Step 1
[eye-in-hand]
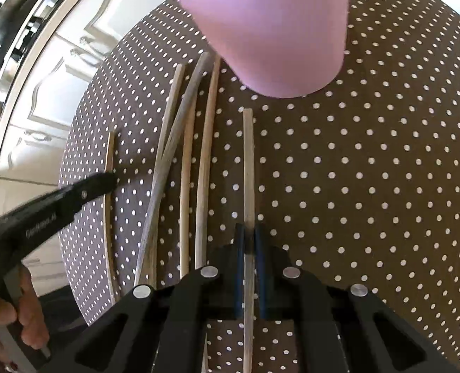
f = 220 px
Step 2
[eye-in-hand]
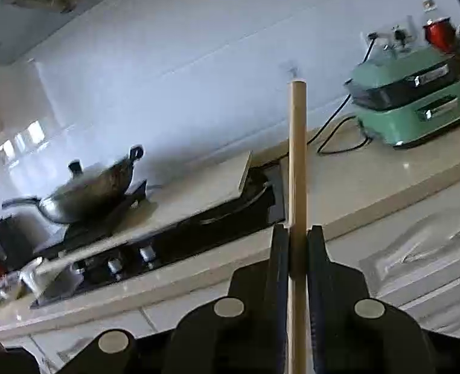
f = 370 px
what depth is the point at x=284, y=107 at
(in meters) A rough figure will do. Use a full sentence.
From where the picture was taken, the point at x=284, y=107 is about 1.13m away.
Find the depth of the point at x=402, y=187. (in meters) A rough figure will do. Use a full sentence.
Seen from the camera, the point at x=402, y=187 lies at a depth of 0.61m.
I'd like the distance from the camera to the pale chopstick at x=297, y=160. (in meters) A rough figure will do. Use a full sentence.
The pale chopstick at x=297, y=160 has a depth from the camera of 0.12m.
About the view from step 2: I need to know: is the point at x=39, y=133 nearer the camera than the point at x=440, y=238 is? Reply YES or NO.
NO
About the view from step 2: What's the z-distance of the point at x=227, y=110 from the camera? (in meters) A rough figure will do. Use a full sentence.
From the lens, the point at x=227, y=110 is about 1.16m away.
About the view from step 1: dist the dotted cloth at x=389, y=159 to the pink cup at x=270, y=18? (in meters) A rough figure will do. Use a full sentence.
A string stretched from the dotted cloth at x=389, y=159 to the pink cup at x=270, y=18 would measure 0.10m.
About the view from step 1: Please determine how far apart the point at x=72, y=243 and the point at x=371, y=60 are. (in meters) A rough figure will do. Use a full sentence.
The vector from the point at x=72, y=243 to the point at x=371, y=60 has a length of 0.35m.
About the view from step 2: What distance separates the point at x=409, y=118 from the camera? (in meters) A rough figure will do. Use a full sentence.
The camera sees the point at x=409, y=118 at a depth of 0.69m.
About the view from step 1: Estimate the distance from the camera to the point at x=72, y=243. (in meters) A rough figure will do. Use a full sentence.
In camera coordinates, the point at x=72, y=243 has a depth of 0.21m.
